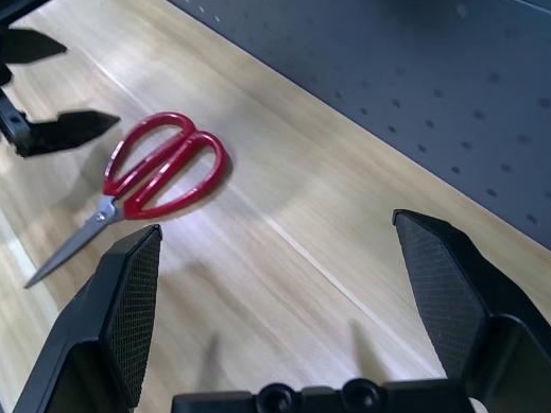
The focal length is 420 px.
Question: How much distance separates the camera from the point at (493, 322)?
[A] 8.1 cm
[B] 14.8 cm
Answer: [A] 8.1 cm

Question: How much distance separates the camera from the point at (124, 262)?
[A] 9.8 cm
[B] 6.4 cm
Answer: [A] 9.8 cm

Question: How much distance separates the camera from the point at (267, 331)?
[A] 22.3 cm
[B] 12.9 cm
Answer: [A] 22.3 cm

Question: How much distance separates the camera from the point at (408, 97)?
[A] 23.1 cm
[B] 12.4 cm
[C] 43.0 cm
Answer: [A] 23.1 cm

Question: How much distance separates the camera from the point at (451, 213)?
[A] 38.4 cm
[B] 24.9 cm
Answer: [B] 24.9 cm

